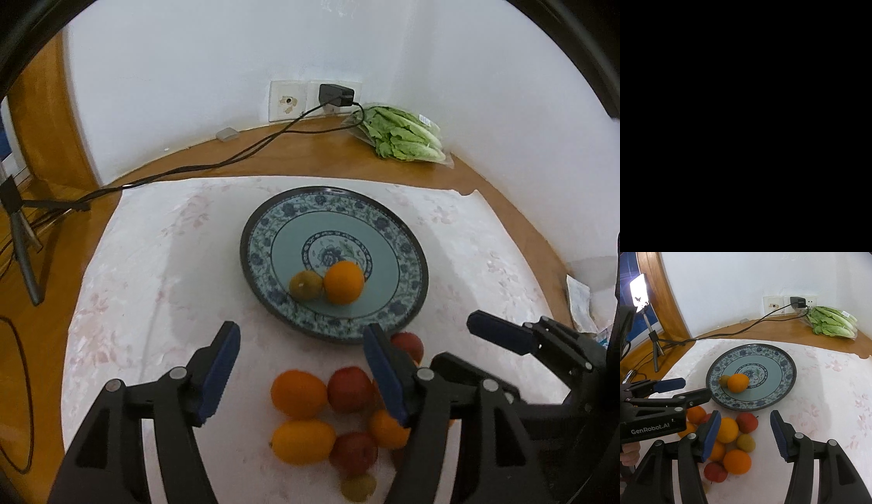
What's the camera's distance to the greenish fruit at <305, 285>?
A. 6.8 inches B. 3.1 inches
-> A. 6.8 inches
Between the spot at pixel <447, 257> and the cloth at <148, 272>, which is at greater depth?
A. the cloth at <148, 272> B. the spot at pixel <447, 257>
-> B. the spot at pixel <447, 257>
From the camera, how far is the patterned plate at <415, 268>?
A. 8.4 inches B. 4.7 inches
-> A. 8.4 inches
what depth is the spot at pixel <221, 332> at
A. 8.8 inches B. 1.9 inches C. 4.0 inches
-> C. 4.0 inches
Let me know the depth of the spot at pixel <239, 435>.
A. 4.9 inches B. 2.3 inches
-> A. 4.9 inches
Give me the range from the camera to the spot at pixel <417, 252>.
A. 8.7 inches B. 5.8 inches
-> A. 8.7 inches
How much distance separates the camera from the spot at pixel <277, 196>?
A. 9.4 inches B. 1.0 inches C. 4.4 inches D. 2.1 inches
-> A. 9.4 inches
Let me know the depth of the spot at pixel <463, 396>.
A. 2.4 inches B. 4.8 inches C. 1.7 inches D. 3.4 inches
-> A. 2.4 inches
